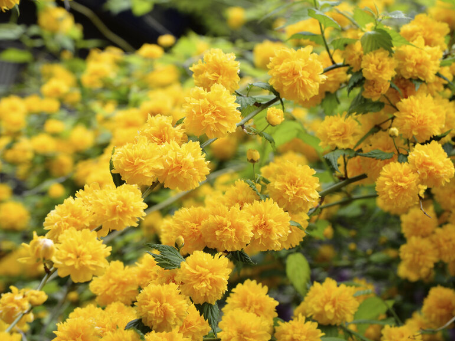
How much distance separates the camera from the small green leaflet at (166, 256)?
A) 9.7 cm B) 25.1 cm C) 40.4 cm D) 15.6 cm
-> C
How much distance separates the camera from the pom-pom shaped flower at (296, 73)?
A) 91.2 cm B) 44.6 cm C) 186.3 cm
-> B
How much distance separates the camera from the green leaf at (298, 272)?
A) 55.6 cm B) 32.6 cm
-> A
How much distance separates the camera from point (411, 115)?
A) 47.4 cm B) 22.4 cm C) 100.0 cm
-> A
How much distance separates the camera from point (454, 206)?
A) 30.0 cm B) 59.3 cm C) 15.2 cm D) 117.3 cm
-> B
